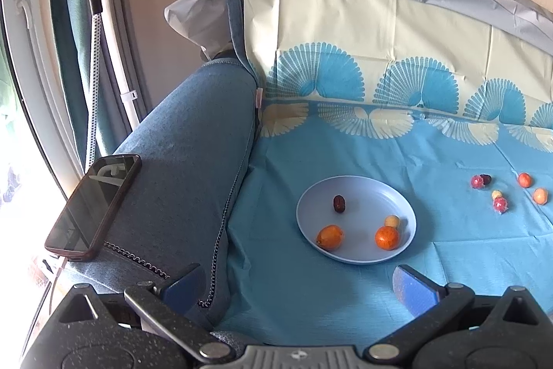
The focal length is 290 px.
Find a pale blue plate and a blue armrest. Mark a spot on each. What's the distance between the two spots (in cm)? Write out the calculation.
Pale blue plate: pixel (363, 187), depth ≈ 52.9 cm
Blue armrest: pixel (185, 156), depth ≈ 37.8 cm
Difference across the image ≈ 28.1 cm
Depth difference = 52.9 − 37.8 = 15.1 cm
Total distance = √(difference across the image² + depth difference²) = √(28.1² + 15.1²) = 31.9 cm
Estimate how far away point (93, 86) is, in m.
0.549
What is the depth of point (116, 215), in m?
0.263
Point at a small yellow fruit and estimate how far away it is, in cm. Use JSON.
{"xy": [392, 221], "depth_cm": 45.4}
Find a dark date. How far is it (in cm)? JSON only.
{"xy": [339, 203], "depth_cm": 49.3}
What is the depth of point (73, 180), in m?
0.872
